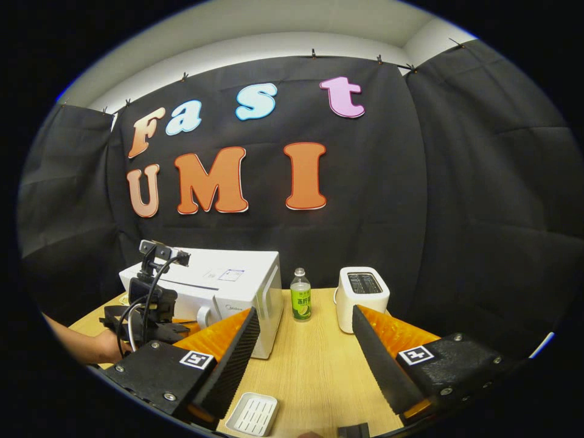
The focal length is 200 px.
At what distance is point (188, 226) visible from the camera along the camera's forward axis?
0.772m

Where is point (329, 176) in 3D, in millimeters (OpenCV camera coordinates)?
(140, -182, 705)

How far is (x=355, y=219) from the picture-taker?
71.8 centimetres

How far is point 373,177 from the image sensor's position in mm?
692

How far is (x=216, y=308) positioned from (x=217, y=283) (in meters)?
0.067

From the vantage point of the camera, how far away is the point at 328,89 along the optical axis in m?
0.656

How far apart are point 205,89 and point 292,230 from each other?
907 mm

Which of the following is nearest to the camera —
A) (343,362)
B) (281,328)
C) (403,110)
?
(343,362)

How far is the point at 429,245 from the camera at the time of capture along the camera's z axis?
26.10 inches

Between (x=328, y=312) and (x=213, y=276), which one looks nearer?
(x=213, y=276)

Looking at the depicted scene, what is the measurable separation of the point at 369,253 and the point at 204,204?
0.724m

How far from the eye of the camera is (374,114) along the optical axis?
2.157ft

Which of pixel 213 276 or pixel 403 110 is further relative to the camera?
pixel 403 110

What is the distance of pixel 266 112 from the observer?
686mm

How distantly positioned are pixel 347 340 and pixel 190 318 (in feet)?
1.297

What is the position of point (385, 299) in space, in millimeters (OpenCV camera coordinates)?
(225, 221, 388)

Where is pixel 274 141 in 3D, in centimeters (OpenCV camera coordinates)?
(-7.3, -34.5, 69.9)

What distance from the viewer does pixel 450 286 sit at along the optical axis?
519 mm

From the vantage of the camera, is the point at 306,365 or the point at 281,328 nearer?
the point at 306,365

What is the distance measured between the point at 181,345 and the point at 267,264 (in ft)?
1.299

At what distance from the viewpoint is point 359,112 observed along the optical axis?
0.662 meters

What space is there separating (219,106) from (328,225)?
77.5 centimetres

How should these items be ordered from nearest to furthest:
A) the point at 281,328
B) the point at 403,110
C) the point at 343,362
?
the point at 343,362 < the point at 281,328 < the point at 403,110
